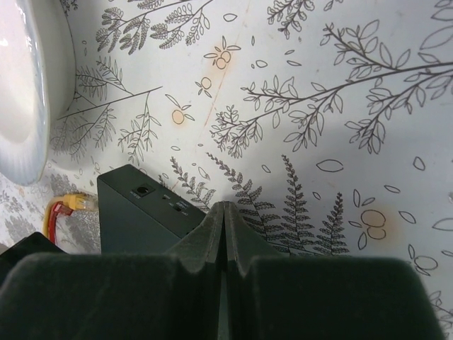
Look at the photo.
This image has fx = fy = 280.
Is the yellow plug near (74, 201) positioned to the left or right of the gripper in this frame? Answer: left
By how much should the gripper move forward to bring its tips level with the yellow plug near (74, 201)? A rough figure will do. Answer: about 5 cm
